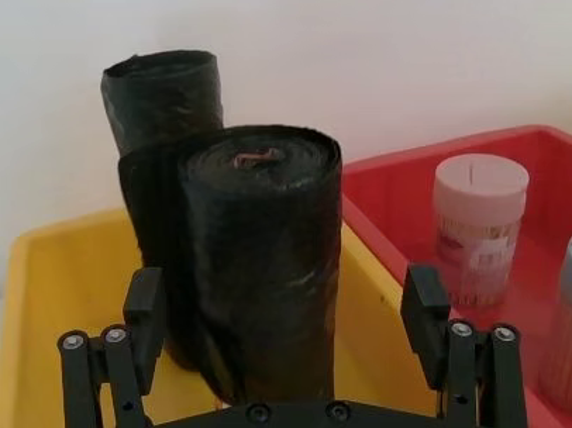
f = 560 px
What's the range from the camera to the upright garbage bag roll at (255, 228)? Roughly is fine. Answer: 14 centimeters
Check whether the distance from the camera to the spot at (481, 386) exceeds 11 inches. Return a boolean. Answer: False
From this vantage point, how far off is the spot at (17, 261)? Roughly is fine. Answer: 30 centimeters
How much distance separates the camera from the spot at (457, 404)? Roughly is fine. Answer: 13 centimeters
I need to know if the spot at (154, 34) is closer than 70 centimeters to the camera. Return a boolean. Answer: True
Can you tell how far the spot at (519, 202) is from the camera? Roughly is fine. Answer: 31 centimeters
